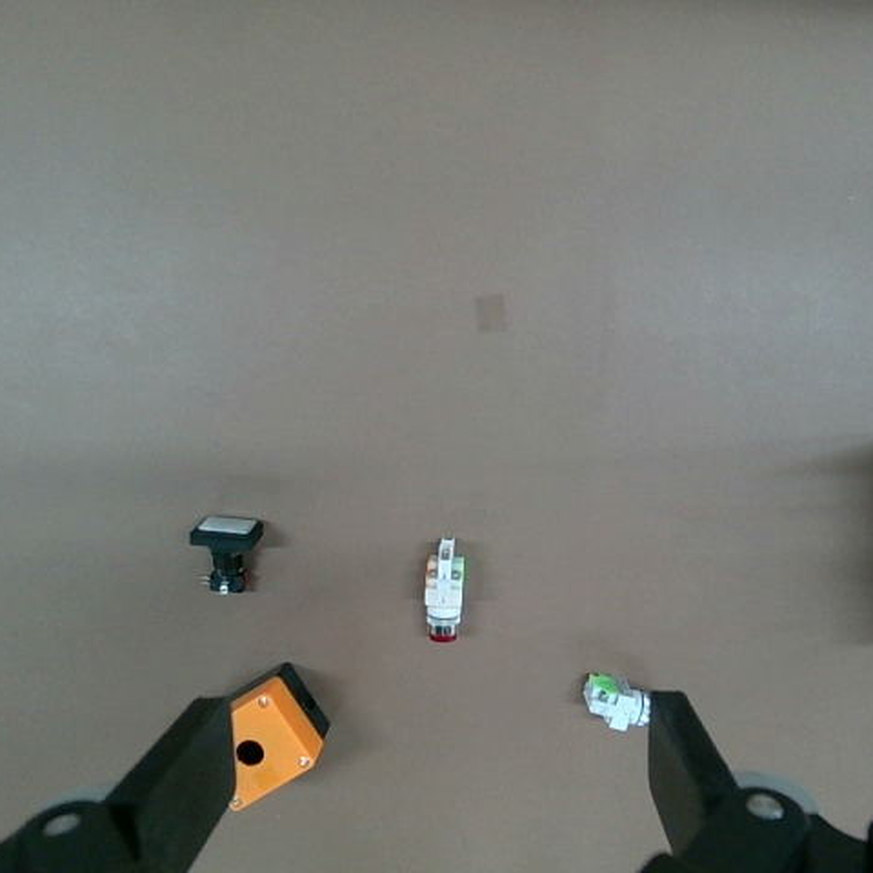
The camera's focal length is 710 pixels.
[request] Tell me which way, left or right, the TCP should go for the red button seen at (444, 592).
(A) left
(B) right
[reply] (A)
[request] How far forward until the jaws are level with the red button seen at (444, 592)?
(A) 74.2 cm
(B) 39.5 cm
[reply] (B)
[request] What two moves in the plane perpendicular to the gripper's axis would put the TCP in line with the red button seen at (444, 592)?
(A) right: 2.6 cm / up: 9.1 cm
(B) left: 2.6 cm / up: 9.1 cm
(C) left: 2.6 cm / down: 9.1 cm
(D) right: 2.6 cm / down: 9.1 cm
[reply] (C)
